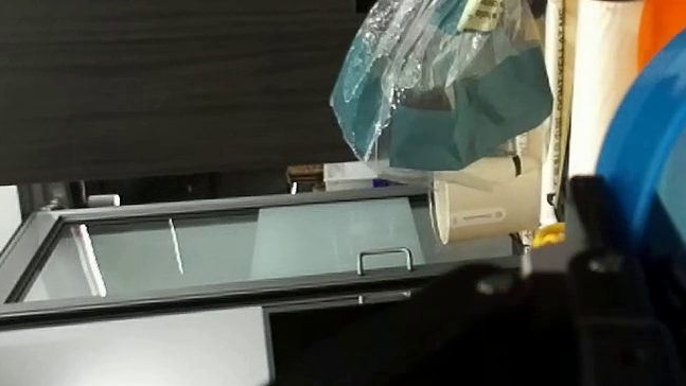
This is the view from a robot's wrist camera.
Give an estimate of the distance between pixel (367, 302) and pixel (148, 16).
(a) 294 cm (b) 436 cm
(a)

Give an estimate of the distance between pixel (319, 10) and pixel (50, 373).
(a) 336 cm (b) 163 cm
(a)

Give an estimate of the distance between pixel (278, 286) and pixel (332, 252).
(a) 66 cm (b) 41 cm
(b)

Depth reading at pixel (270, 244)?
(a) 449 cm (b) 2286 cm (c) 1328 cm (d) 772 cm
(a)

